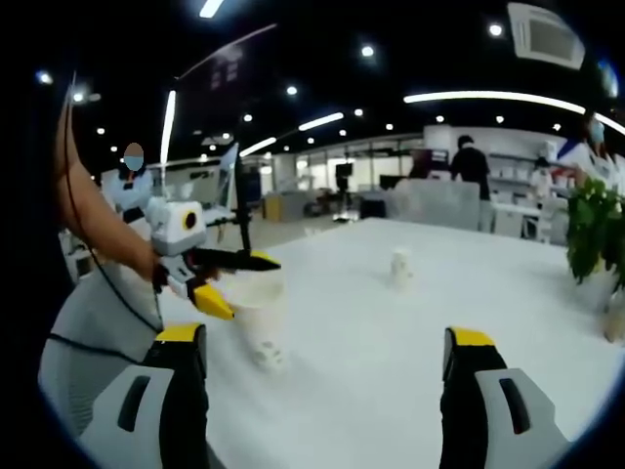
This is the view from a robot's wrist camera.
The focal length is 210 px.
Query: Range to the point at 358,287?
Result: 45.5 cm.
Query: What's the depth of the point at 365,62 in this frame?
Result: 215.7 cm.
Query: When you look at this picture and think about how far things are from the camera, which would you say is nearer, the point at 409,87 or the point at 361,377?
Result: The point at 361,377.
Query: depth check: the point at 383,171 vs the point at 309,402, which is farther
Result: The point at 383,171.
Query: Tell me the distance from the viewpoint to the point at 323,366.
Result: 24.1 cm.
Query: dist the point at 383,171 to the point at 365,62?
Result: 358.2 cm.
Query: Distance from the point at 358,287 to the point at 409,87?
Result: 397.3 cm.
